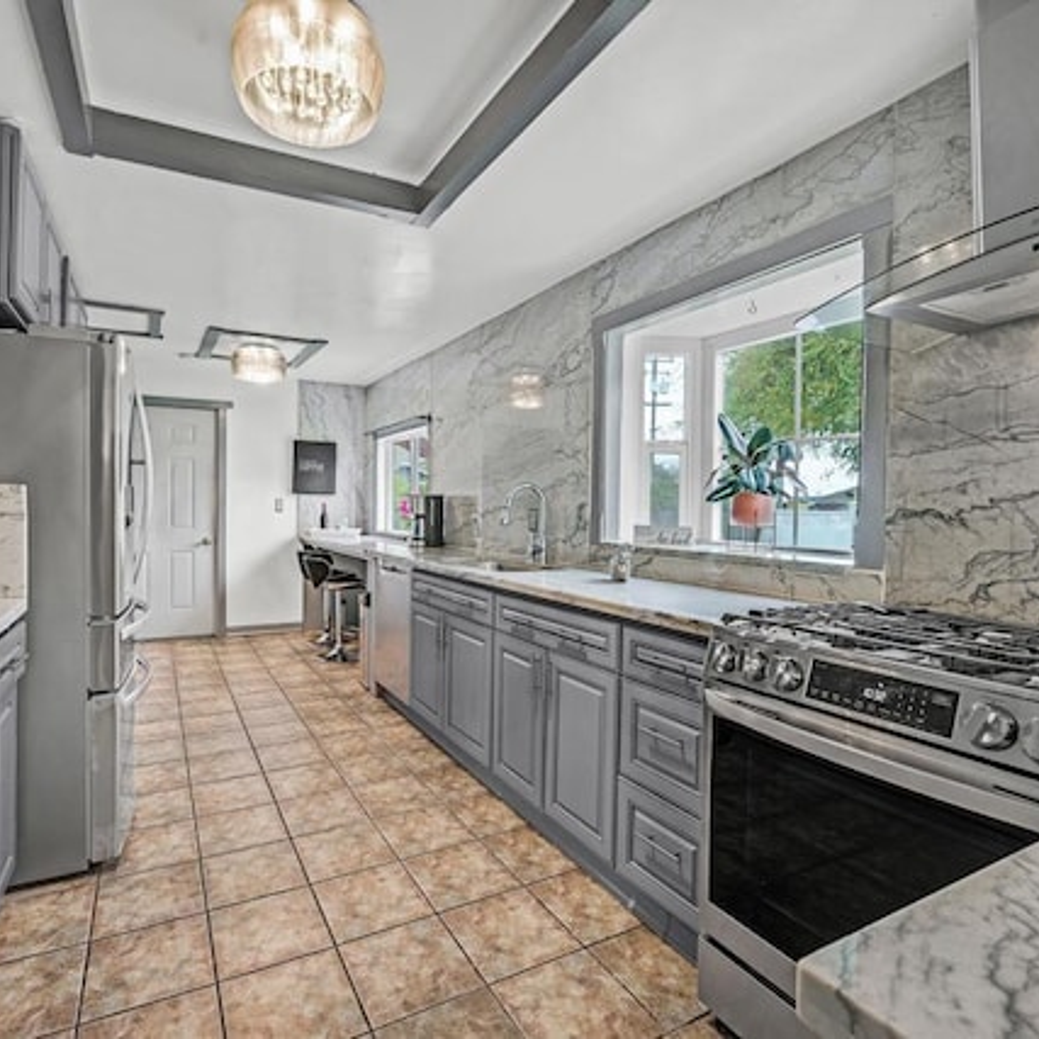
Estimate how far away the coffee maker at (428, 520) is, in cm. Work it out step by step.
Edge pixels: (426, 493), (426, 547)
Actual span ~ 38.7 cm
Apparent span = 547 - 493 = 54 px
Focal length ~ 650 px
Distance from the camera = focal length * actual span / apparent span = 650 * 38.7 / 54 = 465.8 cm
